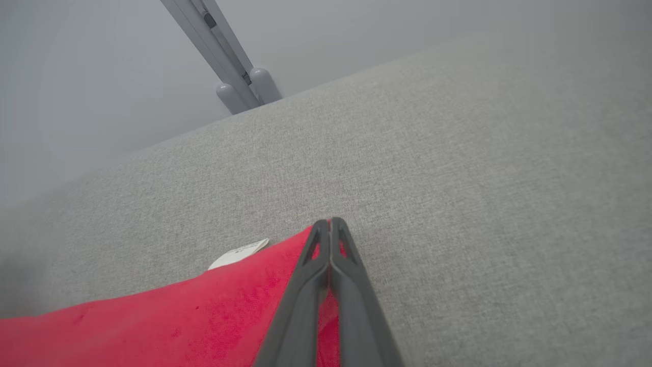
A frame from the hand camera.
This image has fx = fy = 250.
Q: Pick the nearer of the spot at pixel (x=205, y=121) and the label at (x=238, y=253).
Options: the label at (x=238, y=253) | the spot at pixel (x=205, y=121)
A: the label at (x=238, y=253)
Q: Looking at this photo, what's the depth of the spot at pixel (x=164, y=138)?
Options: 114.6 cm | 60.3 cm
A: 60.3 cm
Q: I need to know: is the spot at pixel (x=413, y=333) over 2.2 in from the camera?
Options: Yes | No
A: Yes
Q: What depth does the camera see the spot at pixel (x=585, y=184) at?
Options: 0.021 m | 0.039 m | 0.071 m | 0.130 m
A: 0.130 m
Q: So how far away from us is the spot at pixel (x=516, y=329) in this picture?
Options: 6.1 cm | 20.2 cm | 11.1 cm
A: 11.1 cm
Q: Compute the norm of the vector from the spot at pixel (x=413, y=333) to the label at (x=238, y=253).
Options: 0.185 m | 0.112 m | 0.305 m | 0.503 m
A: 0.112 m
